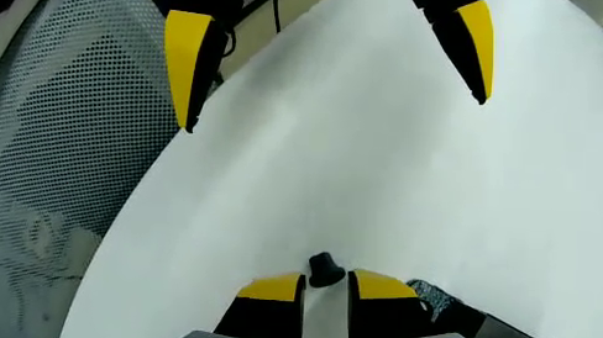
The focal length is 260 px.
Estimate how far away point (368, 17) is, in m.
0.210
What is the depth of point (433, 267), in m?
0.125
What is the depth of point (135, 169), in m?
0.186
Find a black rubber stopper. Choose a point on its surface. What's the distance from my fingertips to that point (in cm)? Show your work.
Where the fingertips would meet: at (328, 269), depth ≈ 12.5 cm
Black rubber stopper: at (326, 273), depth ≈ 11.8 cm
Forward = object depth − fingertip depth = 11.8 − 12.5 = -0.7 cm
Right of the fingertips ≈ -0.1 cm
Down from the fingertips ≈ -0.2 cm
Distance = √(forward² + right² + down²) = √((-0.7)² + (-0.1)² + (-0.2)²) = 0.7 cm
